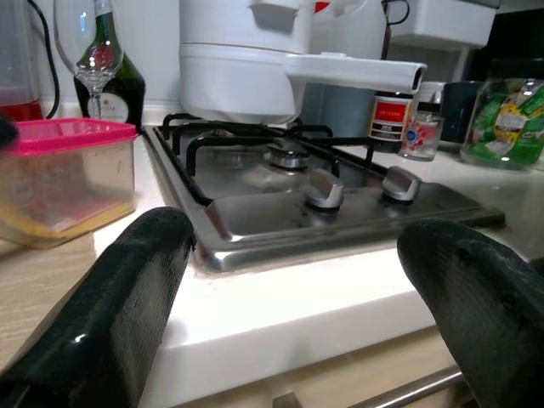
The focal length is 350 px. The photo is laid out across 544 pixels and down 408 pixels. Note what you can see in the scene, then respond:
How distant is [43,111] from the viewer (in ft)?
1.787

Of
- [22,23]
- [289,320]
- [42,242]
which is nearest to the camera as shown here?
[289,320]

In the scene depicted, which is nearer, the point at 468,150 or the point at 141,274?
the point at 141,274

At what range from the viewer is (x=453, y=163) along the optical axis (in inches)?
22.30

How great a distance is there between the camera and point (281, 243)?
0.217 metres

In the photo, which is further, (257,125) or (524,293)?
(257,125)

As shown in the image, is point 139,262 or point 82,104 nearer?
point 139,262

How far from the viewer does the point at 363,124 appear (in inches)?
24.96

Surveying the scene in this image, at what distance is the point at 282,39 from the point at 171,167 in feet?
0.729

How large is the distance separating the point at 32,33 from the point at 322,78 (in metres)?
0.445

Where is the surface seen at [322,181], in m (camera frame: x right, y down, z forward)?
(0.039, -0.014, 0.257)

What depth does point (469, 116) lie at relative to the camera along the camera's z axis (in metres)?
0.628

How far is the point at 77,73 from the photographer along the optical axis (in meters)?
0.443

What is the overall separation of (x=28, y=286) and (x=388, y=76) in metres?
0.382

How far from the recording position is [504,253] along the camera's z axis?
7.0 centimetres

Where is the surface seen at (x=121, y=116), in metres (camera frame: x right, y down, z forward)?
(-0.223, -0.126, 0.512)

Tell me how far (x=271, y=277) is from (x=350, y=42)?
1.603 ft

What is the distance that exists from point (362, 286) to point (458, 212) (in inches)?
5.83

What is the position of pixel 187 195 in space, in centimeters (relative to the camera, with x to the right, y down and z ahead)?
(-6.9, -0.3, 28.6)

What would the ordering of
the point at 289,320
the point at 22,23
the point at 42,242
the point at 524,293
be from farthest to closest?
the point at 22,23, the point at 42,242, the point at 289,320, the point at 524,293

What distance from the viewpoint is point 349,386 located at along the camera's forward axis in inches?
8.89

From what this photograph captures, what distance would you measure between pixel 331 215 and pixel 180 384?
15.2cm

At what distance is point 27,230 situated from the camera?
20.2cm
